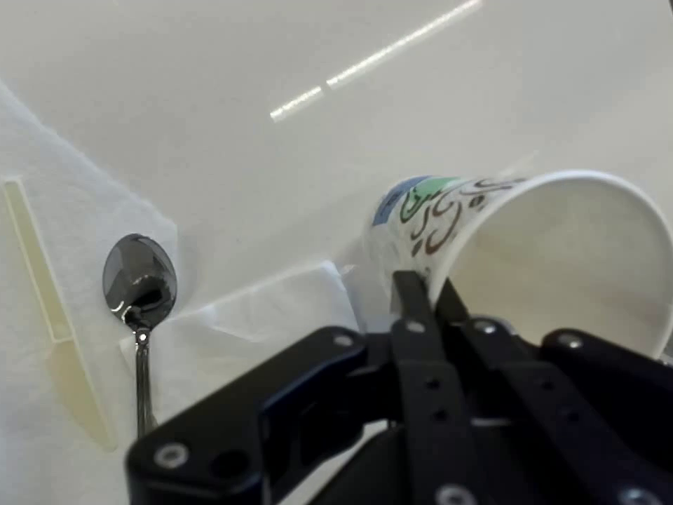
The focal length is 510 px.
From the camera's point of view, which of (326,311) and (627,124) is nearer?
(326,311)

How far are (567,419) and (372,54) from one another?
229 mm

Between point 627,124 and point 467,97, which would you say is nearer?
point 467,97

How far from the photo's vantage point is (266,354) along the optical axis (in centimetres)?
28.2

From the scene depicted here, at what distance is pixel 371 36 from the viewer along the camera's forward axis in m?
0.27

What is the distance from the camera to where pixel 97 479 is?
274mm

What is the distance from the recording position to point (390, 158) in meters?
0.29

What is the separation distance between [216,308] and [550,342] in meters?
0.19

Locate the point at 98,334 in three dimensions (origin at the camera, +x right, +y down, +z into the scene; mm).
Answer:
(-123, 42, 262)

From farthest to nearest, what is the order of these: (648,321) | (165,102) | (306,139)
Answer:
(306,139) > (165,102) > (648,321)

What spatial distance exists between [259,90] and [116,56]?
6.9 cm

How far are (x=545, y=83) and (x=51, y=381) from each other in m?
0.32

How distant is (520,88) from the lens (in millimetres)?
299

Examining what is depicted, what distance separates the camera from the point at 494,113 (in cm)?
29.8

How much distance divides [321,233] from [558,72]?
0.17m

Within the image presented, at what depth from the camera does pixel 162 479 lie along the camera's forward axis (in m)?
0.08

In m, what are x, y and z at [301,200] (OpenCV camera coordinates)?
(-0.019, -0.028, 0.278)

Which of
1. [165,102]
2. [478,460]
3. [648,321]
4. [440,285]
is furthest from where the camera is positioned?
[165,102]

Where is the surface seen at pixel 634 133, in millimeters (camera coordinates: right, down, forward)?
(185, -74, 325)

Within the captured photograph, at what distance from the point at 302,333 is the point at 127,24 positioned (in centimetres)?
17.8

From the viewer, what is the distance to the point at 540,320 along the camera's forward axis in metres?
0.21

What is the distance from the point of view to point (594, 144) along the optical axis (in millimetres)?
319

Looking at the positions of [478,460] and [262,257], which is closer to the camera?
[478,460]
